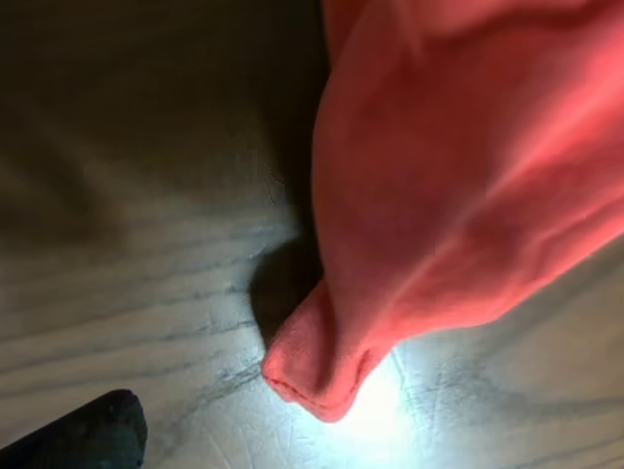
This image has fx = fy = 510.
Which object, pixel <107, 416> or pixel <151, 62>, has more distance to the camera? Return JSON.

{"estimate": "pixel <151, 62>"}

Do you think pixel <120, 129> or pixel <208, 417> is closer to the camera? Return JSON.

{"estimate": "pixel <120, 129>"}

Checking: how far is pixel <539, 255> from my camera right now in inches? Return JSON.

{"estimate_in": 5.4}

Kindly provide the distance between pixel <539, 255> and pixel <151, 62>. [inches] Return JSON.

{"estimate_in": 4.4}

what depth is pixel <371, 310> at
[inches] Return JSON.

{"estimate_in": 5.1}

